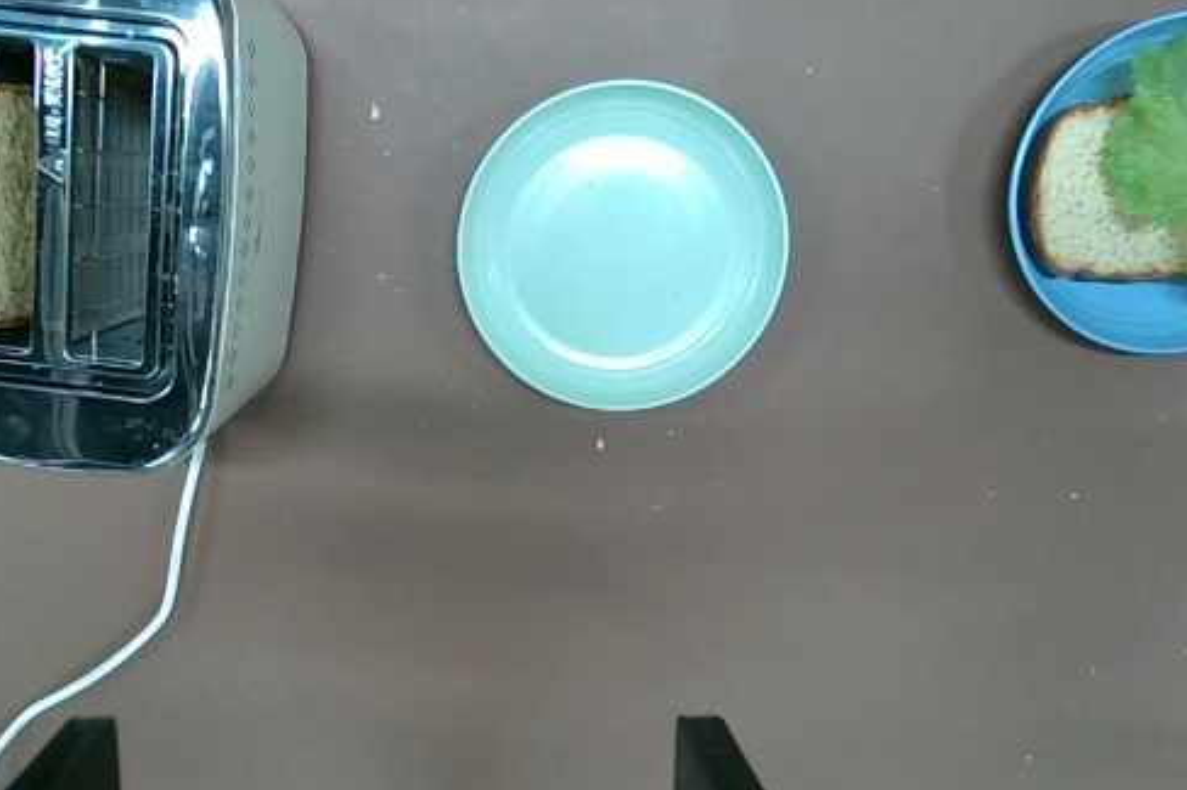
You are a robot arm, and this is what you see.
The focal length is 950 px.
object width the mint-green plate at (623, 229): 19.8 cm
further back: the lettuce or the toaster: the lettuce
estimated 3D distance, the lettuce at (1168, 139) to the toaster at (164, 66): 54.0 cm
